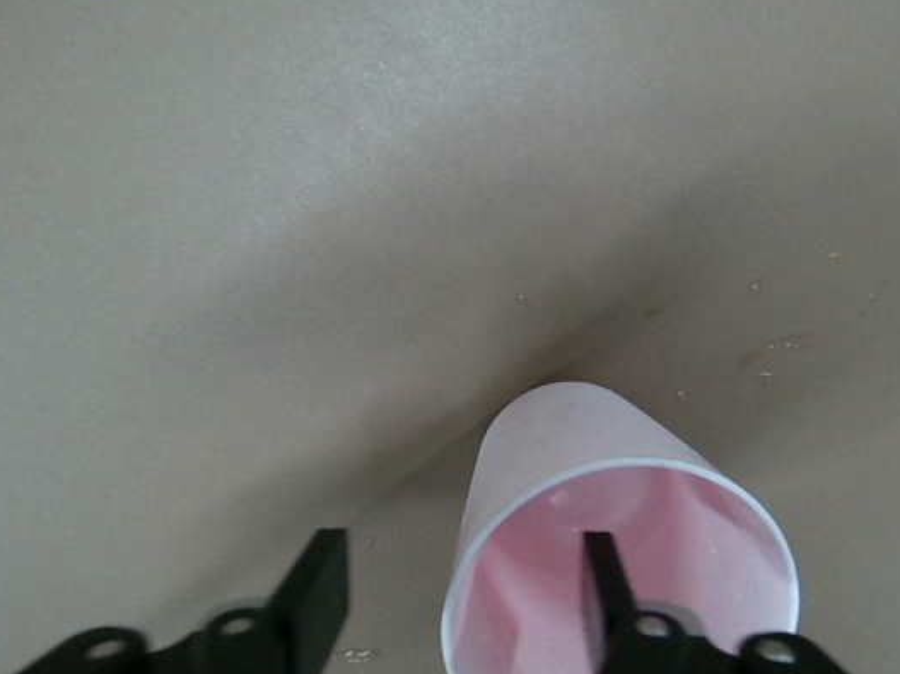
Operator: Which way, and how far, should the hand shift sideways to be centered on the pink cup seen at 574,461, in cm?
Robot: Right 2.4 centimeters
